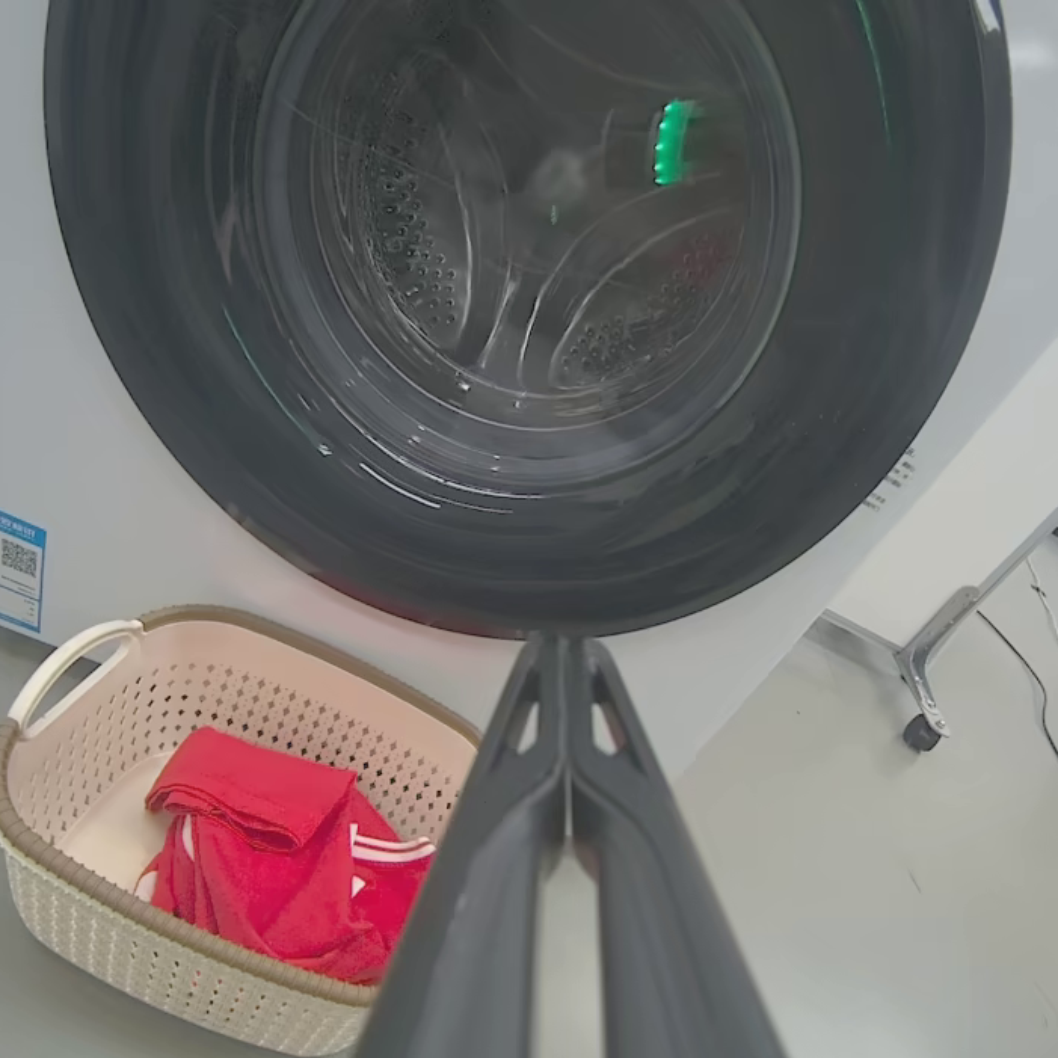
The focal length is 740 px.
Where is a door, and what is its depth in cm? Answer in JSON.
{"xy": [521, 302], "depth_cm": 44.0}
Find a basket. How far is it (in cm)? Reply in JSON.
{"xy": [82, 889], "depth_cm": 34.1}
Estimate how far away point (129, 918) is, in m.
0.351
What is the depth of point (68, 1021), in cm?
39.6
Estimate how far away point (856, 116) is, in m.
0.340
